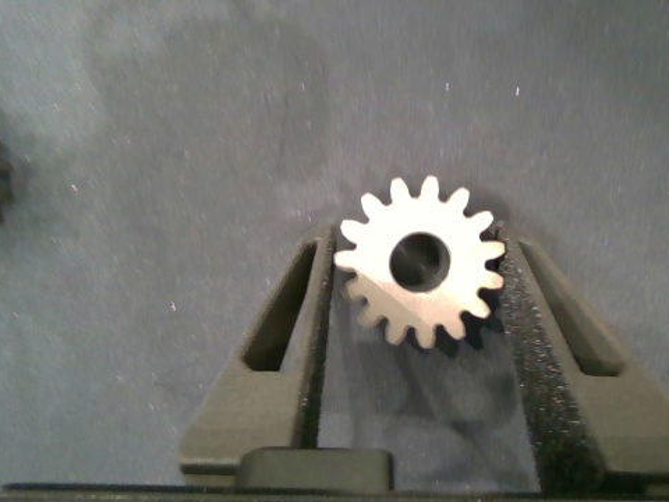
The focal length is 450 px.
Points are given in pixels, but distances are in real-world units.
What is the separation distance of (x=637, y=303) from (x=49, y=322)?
0.18m

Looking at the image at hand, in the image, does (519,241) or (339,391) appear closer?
(519,241)

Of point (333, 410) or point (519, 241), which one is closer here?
point (519, 241)

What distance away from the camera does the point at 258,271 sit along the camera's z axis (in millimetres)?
137

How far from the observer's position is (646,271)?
0.13 metres

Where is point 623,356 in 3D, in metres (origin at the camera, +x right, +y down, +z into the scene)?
(0.051, 0.019, 0.075)

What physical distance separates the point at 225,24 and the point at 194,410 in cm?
11.5

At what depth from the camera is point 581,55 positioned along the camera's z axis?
4.98 inches

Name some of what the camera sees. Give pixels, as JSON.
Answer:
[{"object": "planetary gear", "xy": [420, 279]}]

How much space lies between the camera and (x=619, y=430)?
6.4 centimetres

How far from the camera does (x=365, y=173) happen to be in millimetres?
133

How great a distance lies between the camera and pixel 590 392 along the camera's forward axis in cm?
7.0

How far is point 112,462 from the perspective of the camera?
0.472ft

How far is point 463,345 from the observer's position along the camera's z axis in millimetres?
134

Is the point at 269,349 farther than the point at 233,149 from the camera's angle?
No

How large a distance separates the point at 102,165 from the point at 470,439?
0.14m

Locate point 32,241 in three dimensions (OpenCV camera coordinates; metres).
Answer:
(-0.090, -0.003, 0.143)

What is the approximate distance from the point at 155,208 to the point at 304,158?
0.05m
